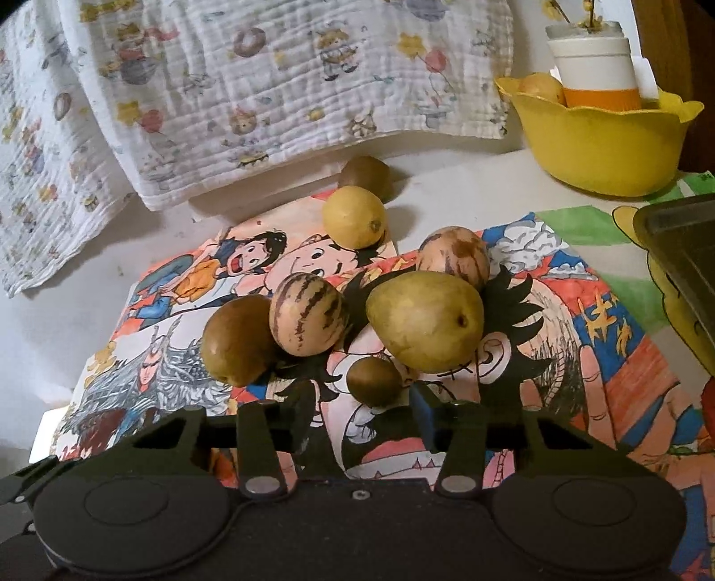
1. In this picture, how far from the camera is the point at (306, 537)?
approximately 43 millimetres
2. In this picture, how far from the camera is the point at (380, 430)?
approximately 166 millimetres
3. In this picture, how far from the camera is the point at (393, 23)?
approximately 236 millimetres
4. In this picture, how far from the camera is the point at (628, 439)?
approximately 106 millimetres
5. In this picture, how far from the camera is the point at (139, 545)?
approximately 33 millimetres
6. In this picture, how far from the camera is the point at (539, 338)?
approximately 172 millimetres
